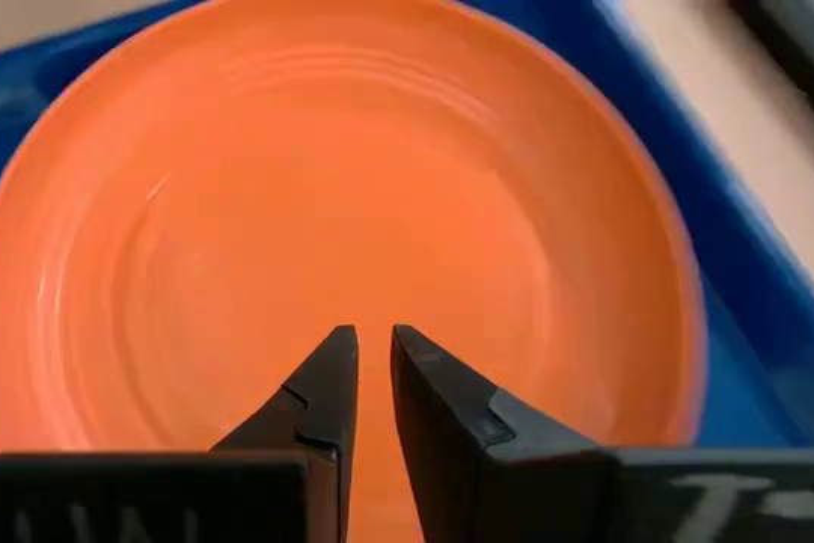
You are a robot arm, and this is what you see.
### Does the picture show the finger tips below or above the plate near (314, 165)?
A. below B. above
A.

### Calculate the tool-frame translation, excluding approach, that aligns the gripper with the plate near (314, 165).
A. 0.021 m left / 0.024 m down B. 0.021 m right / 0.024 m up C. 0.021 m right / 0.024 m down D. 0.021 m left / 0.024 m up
D.

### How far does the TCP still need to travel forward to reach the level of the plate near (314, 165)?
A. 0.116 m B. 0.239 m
A.

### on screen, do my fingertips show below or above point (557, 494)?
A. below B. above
B.

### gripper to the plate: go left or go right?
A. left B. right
A.

